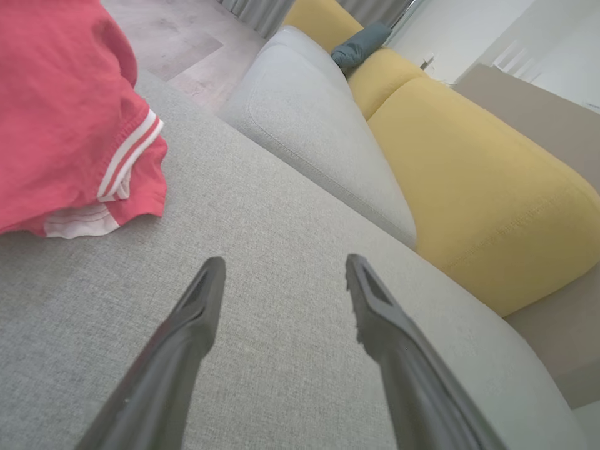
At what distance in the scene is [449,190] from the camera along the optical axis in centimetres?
87.0

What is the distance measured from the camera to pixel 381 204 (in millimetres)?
737

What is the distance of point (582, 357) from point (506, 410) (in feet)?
1.737

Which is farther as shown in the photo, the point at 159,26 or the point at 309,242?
the point at 159,26

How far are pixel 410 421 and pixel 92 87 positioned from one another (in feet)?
0.640

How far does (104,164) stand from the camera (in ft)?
0.562

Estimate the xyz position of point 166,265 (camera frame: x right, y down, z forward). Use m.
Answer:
(-0.091, 0.028, 0.203)

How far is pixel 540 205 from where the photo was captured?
2.198ft

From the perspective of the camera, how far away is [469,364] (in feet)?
1.226

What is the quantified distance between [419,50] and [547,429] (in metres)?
2.614

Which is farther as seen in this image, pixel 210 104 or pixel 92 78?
pixel 210 104

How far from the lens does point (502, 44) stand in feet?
5.410

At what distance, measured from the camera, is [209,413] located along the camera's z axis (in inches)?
6.48

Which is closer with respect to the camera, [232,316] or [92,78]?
[92,78]

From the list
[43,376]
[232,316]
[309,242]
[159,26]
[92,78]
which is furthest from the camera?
[159,26]

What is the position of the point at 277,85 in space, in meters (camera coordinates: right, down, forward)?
(-0.061, -0.370, 0.820)

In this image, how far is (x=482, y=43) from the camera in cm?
173.4

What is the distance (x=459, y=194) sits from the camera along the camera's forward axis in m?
0.832

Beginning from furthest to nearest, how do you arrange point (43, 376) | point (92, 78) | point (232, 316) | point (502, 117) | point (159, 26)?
point (159, 26)
point (502, 117)
point (232, 316)
point (92, 78)
point (43, 376)

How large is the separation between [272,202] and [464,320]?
34.2 cm

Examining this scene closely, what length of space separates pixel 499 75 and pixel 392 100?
0.504 metres

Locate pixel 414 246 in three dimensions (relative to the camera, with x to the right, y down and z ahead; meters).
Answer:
(0.296, 0.057, 0.810)
